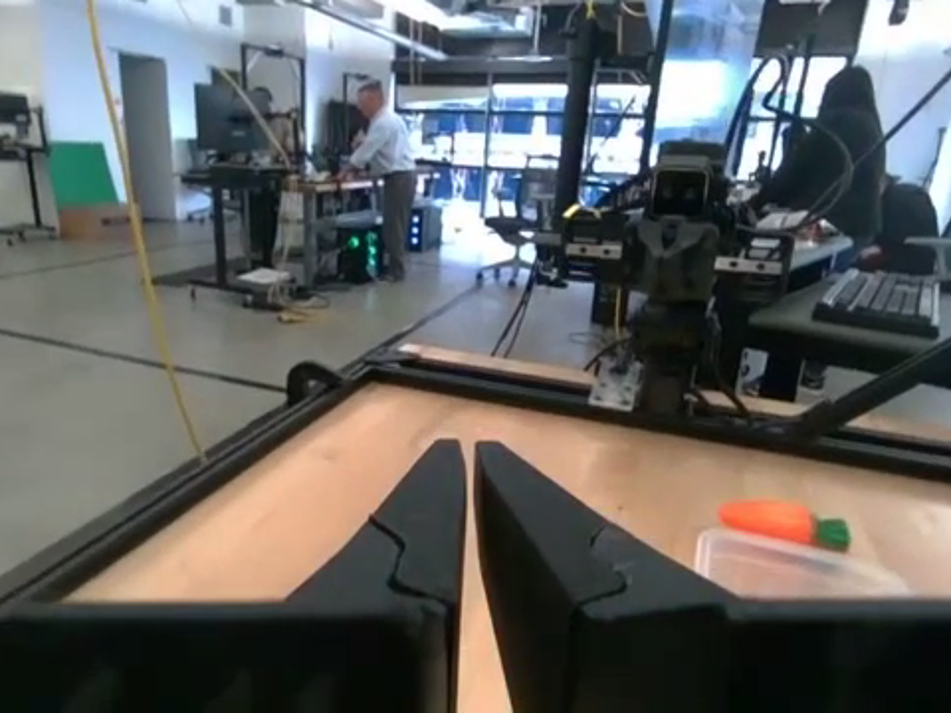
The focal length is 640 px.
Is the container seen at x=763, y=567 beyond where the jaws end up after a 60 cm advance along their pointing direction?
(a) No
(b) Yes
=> (a)
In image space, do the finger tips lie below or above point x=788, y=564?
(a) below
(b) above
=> (b)
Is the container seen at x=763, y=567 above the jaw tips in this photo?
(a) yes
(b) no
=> (b)
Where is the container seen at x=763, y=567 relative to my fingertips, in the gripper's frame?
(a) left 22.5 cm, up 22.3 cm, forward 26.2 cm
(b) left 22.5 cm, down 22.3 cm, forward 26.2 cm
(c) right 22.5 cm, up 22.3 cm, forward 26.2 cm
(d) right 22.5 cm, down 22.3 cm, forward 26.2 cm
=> (d)
